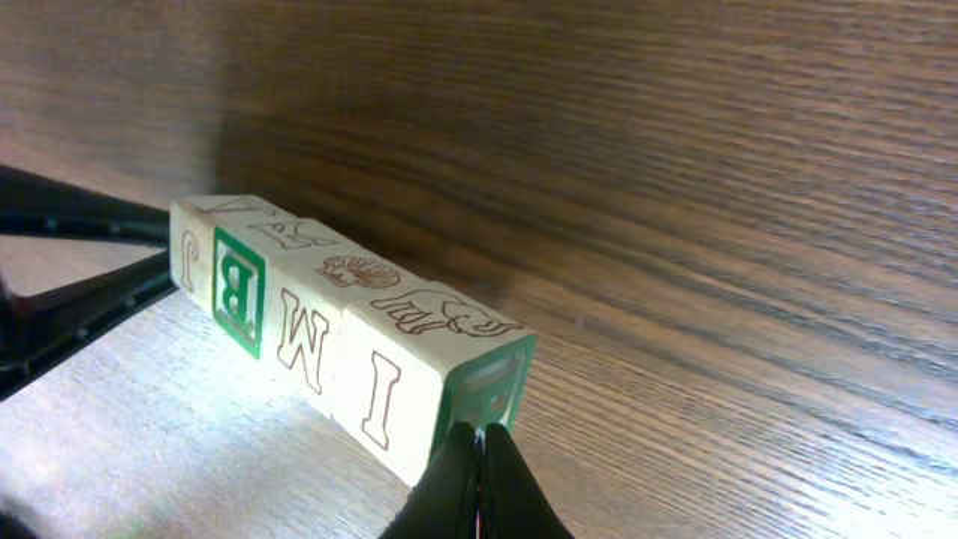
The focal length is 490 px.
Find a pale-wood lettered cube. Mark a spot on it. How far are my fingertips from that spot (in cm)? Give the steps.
Where the fingertips would meet: at (473, 446), depth ≈ 9.5 cm
Pale-wood lettered cube: at (437, 354), depth ≈ 9.4 cm
Forward = object depth - fingertip depth = 9.4 - 9.5 = -0.1 cm
Right of the fingertips ≈ -0.7 cm
Down from the fingertips ≈ -1.8 cm
Total distance = sqrt(forward^2 + right^2 + down^2) = sqrt((-0.1)^2 + (-0.7)^2 + (-1.8)^2) = 1.9 cm
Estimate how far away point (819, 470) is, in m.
0.111
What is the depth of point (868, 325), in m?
0.101
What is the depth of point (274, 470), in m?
0.206
